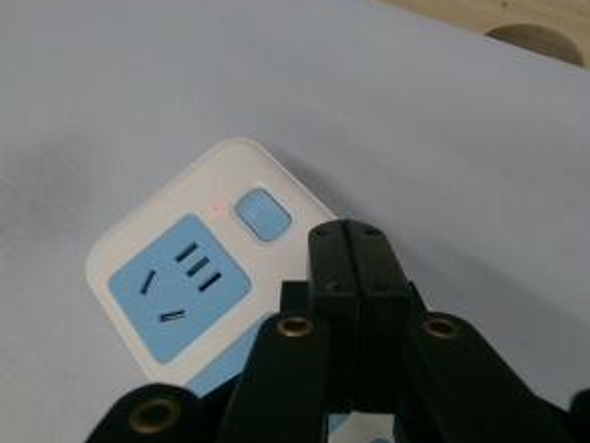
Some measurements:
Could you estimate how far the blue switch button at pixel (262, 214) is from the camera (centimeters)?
approx. 13.4 cm
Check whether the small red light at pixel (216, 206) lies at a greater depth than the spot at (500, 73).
no
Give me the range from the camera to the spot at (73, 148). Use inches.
approx. 7.7 in
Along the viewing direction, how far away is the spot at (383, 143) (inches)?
approx. 6.7 in
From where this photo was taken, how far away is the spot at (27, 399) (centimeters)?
approx. 15.2 cm
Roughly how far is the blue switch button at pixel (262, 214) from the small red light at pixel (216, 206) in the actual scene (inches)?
approx. 0.6 in
